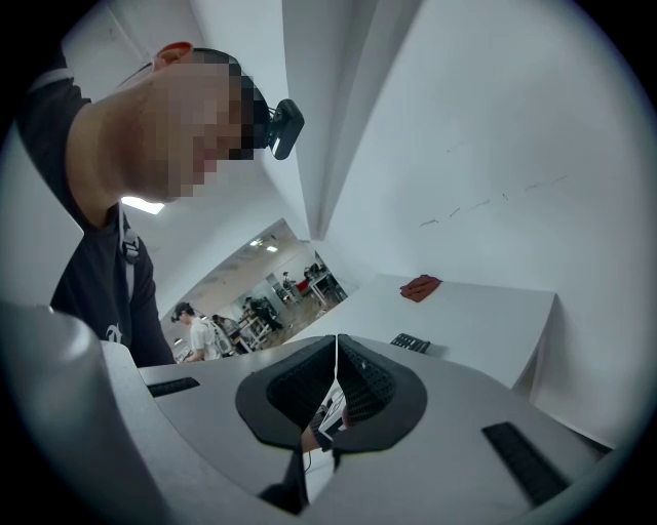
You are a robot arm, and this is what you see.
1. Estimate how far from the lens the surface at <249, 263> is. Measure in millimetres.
4505mm
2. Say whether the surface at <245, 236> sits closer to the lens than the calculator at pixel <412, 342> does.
No
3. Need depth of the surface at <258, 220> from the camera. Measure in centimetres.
237.8cm
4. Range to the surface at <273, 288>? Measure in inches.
180.9in
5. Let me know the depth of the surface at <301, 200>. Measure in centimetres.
100.3cm
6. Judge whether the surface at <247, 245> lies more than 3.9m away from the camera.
No
